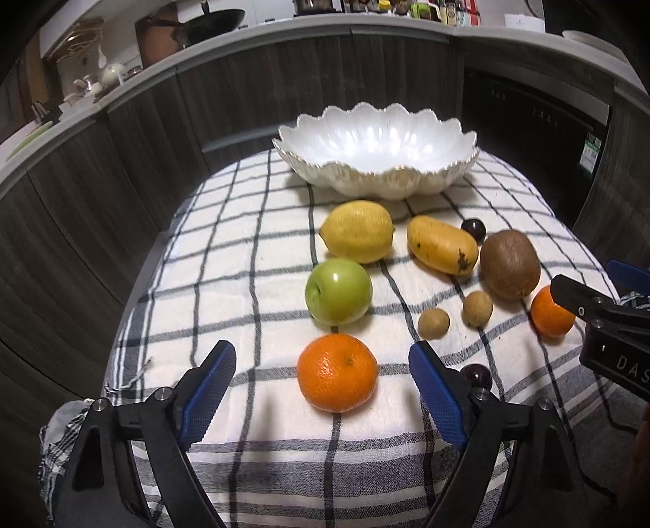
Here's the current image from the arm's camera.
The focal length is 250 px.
Query: distance from camera to the surface at 490,339?
Result: 0.157 m.
Query: Please give distance of the surface at 206,263 from the surface at 490,339.
Result: 0.278 m.
Query: distance from camera to the surface at 361,168?
Result: 0.333 m.
Query: Which lies at the greater depth: the surface at 505,416 or the surface at 294,133?
Result: The surface at 294,133.
Query: Report the depth value at the surface at 228,267.
Result: 0.242 m.
Query: Given the surface at 206,263 and the surface at 476,403, return the one closer to the camera.
Result: The surface at 476,403.
